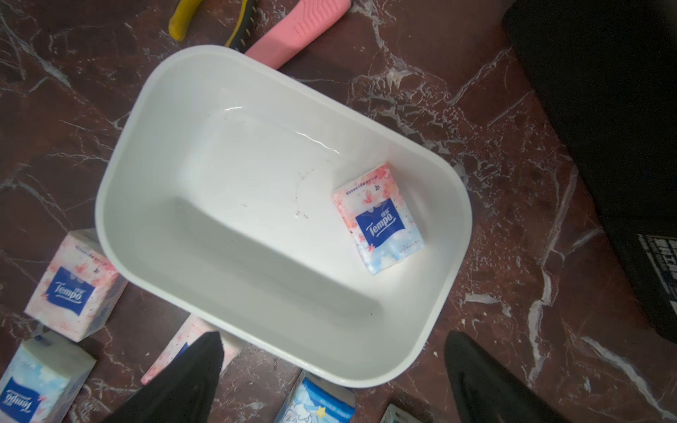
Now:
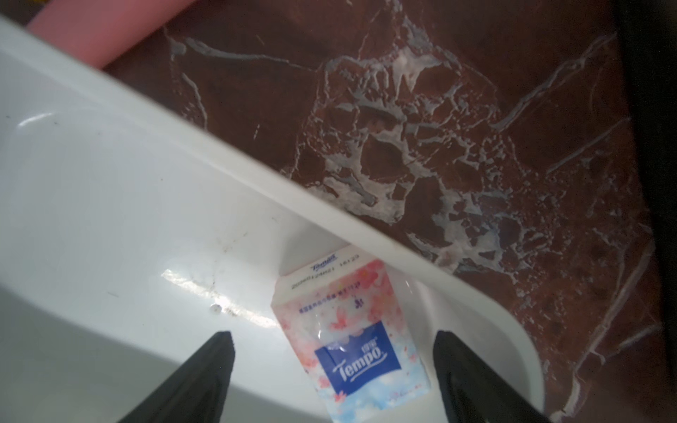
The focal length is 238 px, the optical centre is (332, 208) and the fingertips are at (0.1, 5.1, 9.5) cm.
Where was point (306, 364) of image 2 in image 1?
[351, 227]
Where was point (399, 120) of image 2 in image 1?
[393, 103]
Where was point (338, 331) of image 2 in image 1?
[367, 204]
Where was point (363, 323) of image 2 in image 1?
[380, 199]
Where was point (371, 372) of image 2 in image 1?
[388, 230]
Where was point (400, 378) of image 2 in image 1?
[405, 235]
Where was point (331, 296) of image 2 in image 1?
[362, 184]
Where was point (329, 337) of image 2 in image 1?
[363, 208]
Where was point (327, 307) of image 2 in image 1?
[360, 190]
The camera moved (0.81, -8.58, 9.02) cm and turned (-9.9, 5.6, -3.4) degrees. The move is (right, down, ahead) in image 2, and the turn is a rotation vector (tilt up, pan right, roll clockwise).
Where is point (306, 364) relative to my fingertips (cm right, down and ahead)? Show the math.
In image 1: (351, 227)
Lens distortion: small
Corrected for the turn = (351, 227) rotated by (9.9, -5.6, 3.4) degrees = (328, 186)
Shift in y = 186 − 364 = -178 px
Pixels from centre = 186 − 208 = -22 px
Depth = (focal length × move down − pixels from centre × move ahead) ÷ shift = (238 × (-8.58) − (-22) × 9.02) ÷ (-178) = (-2042.04 − (-198.44)) ÷ (-178) = -1843.6 ÷ (-178) = 10.4 cm
Right of the camera ≈ -1.1 cm
Down from the camera ≈ 6.4 cm
From the fingertips = (right, down, depth) − fingertips = (-1.1, 6.4, 10.4) − (0.1, 5.1, 9.5) = (-1.2, 1.3, 0.9) cm
Between the fingers? maybe
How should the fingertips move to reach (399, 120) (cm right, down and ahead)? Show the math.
In image 1: (393, 103)
Lens distortion: small, but non-square pixels can throw off triangulation
Depth by eye ≈ 12.3 cm
Right of the camera ≈ 3.5 cm
Down from the camera ≈ -4.2 cm
From the fingertips = (right, down, depth) − fingertips = (3.5, -4.2, 12.3) − (0.1, 5.1, 9.5) = (3.4, -9.3, 2.8) cm
Between the fingers? no
